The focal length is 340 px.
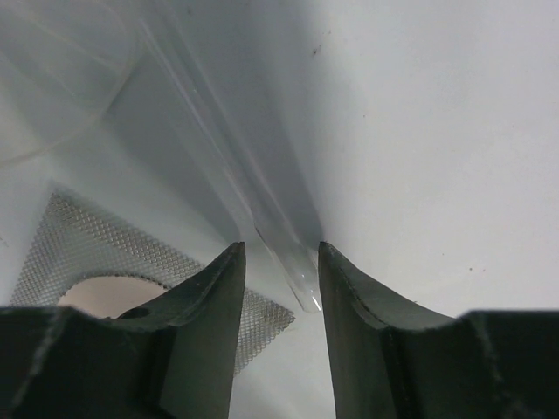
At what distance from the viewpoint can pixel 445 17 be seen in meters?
0.109

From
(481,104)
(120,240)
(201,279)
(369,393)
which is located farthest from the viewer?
(120,240)

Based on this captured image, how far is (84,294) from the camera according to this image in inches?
6.79

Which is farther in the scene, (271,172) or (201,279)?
(271,172)

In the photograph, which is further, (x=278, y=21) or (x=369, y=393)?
(x=278, y=21)

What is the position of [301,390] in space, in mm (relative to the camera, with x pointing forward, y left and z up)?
(211, -11, -111)

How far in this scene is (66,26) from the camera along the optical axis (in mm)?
112

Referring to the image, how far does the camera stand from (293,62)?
0.116m

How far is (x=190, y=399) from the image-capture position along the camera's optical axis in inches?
2.80

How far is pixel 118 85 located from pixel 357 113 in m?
0.087

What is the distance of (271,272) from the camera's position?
0.163m

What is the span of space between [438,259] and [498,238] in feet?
0.087

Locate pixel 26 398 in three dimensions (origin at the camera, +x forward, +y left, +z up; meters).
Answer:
(0.030, 0.023, -0.016)

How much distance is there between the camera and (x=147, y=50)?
0.378 feet

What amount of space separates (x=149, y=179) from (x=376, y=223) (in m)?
0.097

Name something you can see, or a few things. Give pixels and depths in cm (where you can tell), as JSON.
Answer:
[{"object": "clear glass tube", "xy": [261, 209]}, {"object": "white disc", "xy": [112, 296], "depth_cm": 17.3}]

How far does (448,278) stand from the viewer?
16.3 cm

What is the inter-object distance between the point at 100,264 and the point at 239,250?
0.078 meters
